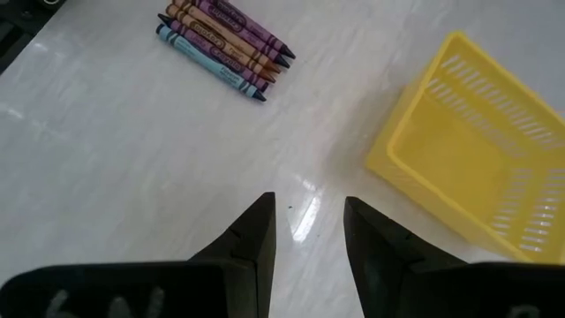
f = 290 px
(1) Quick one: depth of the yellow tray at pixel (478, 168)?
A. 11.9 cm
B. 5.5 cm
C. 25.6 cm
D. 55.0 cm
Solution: C
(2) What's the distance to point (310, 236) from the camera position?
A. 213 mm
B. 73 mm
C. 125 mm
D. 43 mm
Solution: A
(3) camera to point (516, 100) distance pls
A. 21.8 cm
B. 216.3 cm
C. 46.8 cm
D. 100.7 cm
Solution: A
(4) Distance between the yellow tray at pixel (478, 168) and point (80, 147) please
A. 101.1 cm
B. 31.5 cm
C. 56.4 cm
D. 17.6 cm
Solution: B
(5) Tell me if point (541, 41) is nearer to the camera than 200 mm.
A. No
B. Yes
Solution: A
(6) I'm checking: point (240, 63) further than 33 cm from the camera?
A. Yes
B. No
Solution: B
